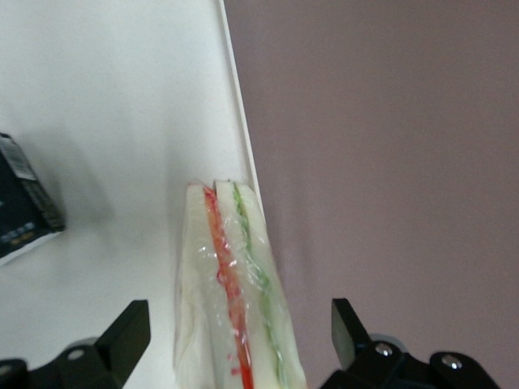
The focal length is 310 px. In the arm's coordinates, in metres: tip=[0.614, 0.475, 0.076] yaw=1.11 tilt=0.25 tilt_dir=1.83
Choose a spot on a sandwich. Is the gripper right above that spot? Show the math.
Sandwich: at (231, 301)
Spot straight below the gripper: (235, 280)
Offset right in the image ≈ -0.003 m
Offset up in the image ≈ -0.012 m
Image right, in the arm's axes = (cos(yaw), sin(yaw)) = (cos(1.11), sin(1.11)) = (0.445, 0.896)
Image up, in the arm's axes = (-sin(yaw), cos(yaw)) = (-0.896, 0.445)
Move = offset right * image right + offset up * image up = -0.003 * (0.445, 0.896) + (-0.012) * (-0.896, 0.445) = (0.009, -0.008) m
Target = tip + move = (0.614, 0.475) + (0.009, -0.008) = (0.623, 0.467) m
Distance to move = sqrt(0.009^2 + (-0.008)^2) = 0.012 m
Lined up (within 0.02 m)? 0.012 < 0.02, so yes
